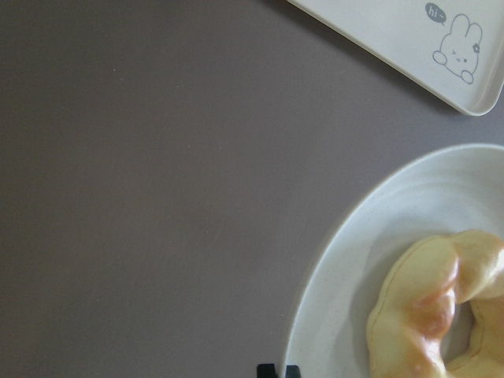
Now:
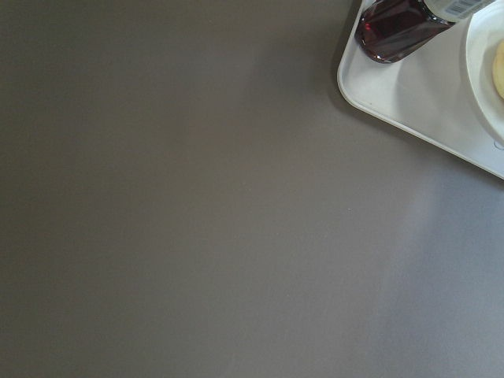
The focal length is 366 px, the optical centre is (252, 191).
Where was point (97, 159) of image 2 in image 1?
out of view
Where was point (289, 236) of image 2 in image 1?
[172, 143]
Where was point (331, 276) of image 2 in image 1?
[225, 195]
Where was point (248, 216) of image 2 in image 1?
[117, 114]
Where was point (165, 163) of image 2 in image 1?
out of view
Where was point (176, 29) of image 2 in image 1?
out of view
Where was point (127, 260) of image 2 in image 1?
out of view
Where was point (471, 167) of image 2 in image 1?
[403, 80]
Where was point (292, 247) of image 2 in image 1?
[176, 157]
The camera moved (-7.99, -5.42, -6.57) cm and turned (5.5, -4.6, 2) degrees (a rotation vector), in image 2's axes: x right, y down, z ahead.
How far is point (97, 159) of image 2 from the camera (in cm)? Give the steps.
Match in image 1: out of view, so can't triangulate
Depth by eye ≈ 33.2 cm
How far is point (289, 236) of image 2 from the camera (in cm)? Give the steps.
Match in image 1: (172, 143)
Lens distortion: small
Without the rotation = (172, 143) rotated by (-5.5, 4.6, -2) degrees = (202, 181)
Disparity in x = 202 - 289 = -87 px
Pixels from centre = 202 - 252 = -50 px
Depth = (focal length * move right - pixels from centre * move ahead) / disparity = (366 * (-7.99) - (-50) * (-6.57)) / (-87) = (-2924.34 - 328.5) / (-87) = -3252.84 / (-87) = 37.4 cm
